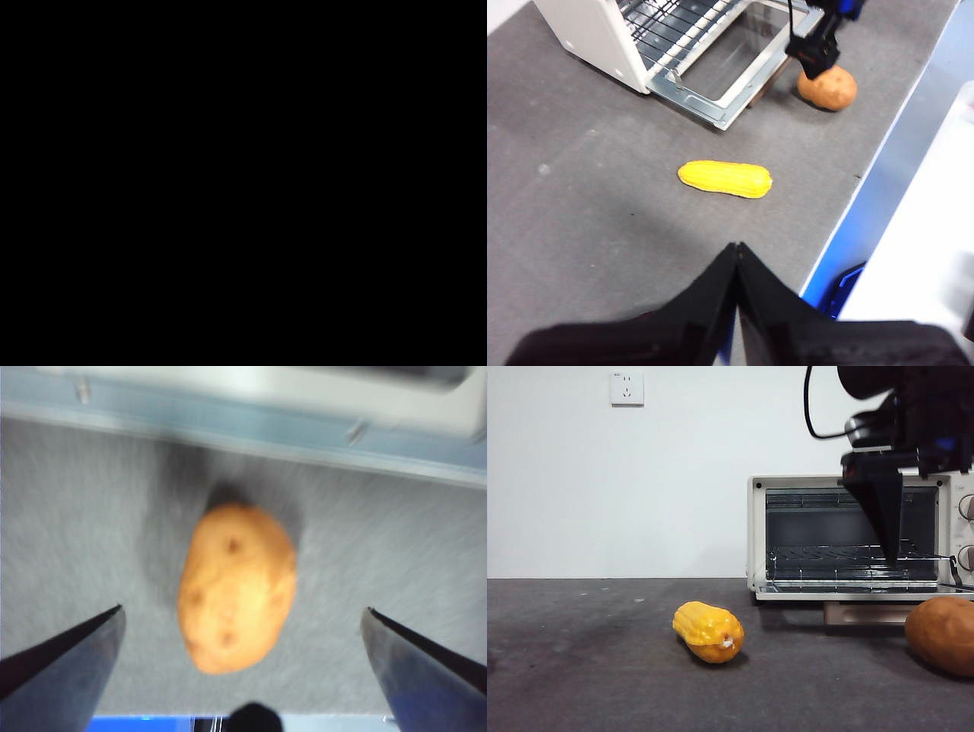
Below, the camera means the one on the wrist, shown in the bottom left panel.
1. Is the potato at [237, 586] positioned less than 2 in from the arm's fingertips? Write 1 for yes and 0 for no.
1
